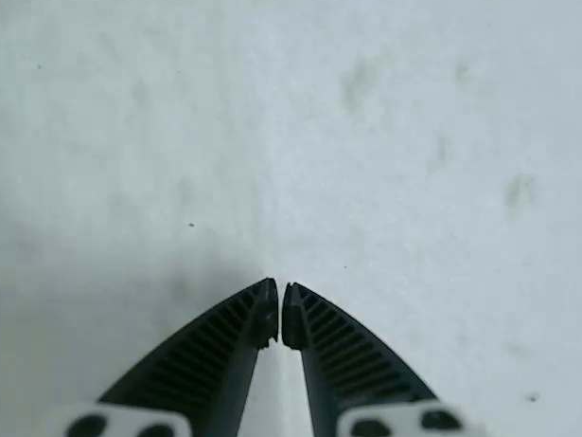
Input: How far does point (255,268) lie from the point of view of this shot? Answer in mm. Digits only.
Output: 139
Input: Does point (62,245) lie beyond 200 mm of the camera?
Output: no
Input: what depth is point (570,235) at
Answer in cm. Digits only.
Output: 17.3
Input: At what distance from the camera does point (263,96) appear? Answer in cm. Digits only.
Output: 14.3
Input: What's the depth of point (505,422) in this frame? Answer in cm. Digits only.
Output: 15.9
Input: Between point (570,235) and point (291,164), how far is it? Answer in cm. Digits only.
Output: 12.0
